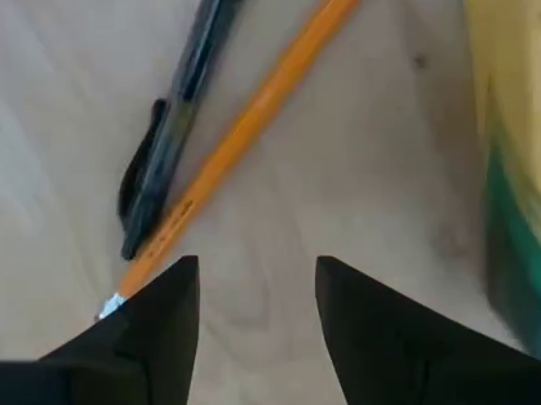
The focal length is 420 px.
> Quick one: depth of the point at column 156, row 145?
129 mm.
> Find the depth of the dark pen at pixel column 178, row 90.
123 mm.
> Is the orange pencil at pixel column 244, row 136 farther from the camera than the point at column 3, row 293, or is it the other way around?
The point at column 3, row 293.
